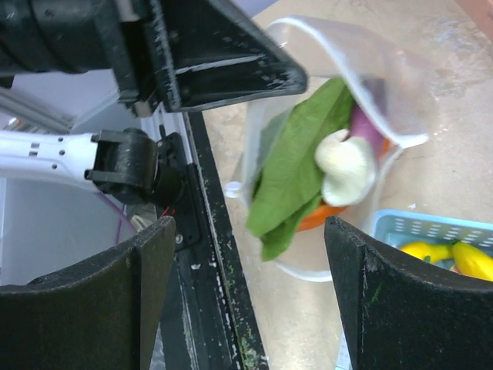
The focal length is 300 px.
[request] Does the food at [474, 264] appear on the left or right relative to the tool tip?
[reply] right
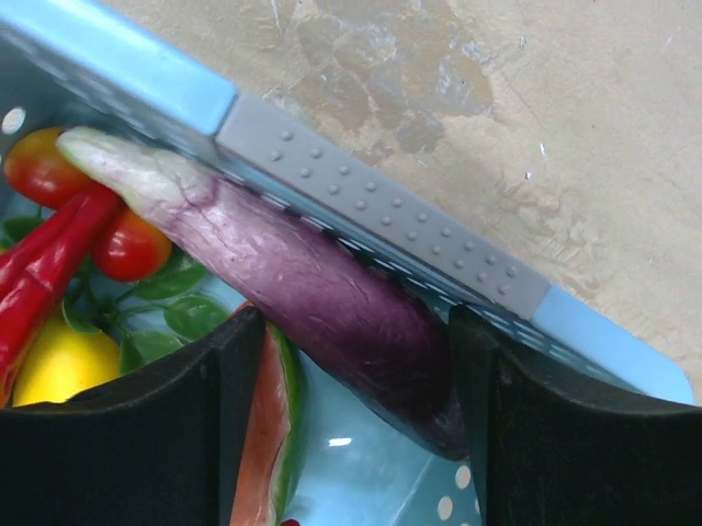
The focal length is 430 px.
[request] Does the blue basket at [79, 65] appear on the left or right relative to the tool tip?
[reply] left
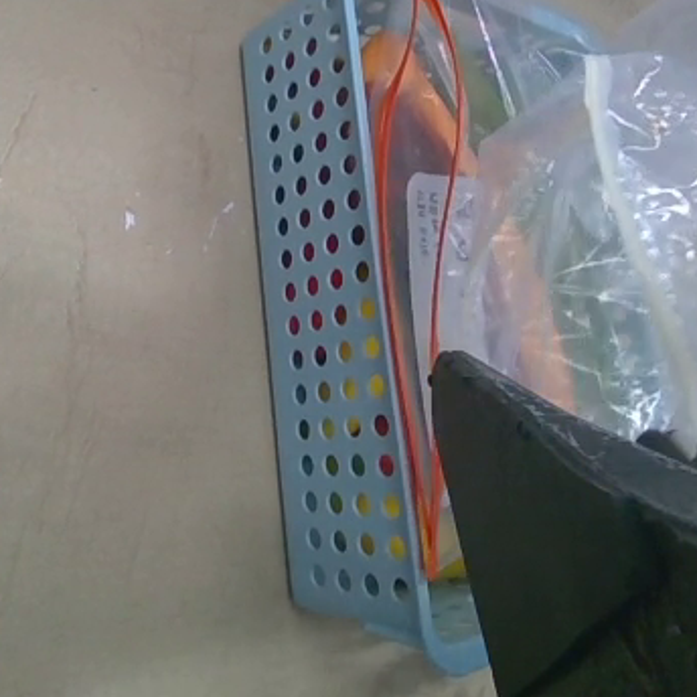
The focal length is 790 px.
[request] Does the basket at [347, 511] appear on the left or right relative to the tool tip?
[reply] right
